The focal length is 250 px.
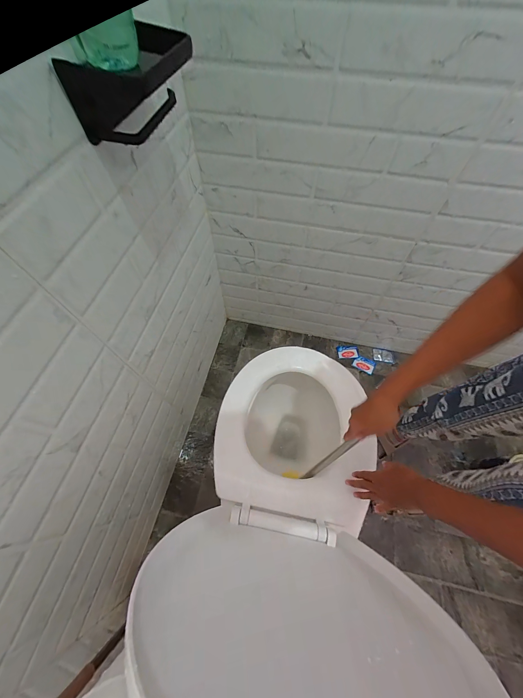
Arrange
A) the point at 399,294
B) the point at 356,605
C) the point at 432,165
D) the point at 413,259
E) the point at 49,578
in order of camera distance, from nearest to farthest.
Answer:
the point at 356,605, the point at 49,578, the point at 432,165, the point at 413,259, the point at 399,294

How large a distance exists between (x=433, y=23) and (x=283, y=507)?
86.1 cm

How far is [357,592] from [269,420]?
16.59 inches

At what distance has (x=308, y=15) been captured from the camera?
41.2 cm

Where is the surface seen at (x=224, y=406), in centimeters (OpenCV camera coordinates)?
(-8.7, 13.5, 59.6)

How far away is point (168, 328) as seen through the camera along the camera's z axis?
2.104 ft

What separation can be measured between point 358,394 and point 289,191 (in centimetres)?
54.6

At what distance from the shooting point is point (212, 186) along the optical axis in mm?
659

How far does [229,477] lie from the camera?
535 millimetres

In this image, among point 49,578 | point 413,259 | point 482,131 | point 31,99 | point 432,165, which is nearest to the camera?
point 31,99

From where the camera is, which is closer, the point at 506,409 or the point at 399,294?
the point at 506,409

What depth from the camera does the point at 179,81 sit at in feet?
1.431

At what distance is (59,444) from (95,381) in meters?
0.102

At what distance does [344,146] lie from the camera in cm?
53.8

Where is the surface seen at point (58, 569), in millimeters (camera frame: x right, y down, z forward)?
(-344, 374, 429)

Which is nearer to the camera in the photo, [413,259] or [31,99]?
[31,99]

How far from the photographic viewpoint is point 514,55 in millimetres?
388

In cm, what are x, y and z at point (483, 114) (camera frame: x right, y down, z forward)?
(39.5, -41.7, 45.1)

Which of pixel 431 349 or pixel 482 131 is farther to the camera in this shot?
pixel 482 131

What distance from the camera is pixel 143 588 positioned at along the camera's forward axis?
246 millimetres

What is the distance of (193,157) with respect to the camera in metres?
0.583

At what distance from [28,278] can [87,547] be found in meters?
0.512

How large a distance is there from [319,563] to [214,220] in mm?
839
